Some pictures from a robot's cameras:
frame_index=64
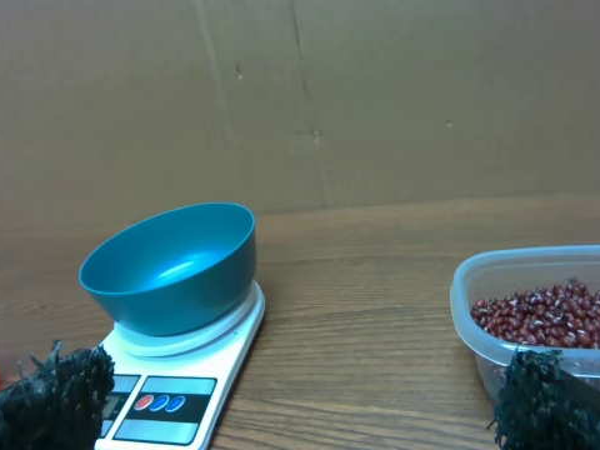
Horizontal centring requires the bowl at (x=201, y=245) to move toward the right.
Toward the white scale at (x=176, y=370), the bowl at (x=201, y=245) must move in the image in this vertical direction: down.
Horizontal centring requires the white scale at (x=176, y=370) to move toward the right.
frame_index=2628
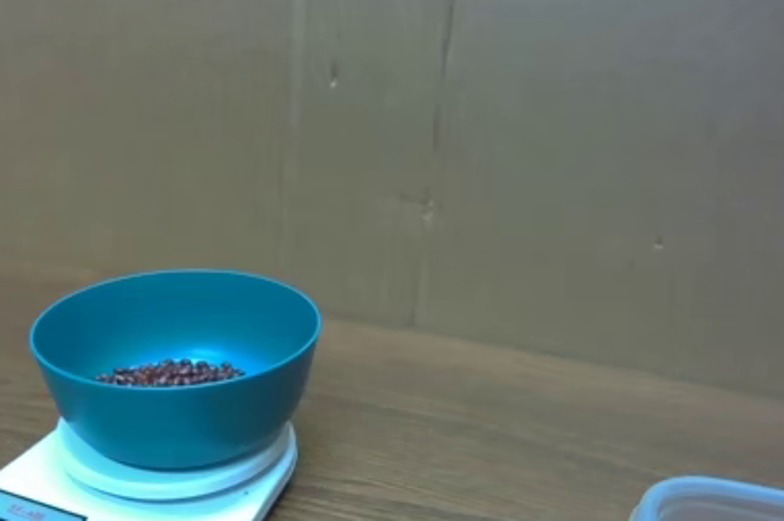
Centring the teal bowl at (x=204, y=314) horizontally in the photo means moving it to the right.
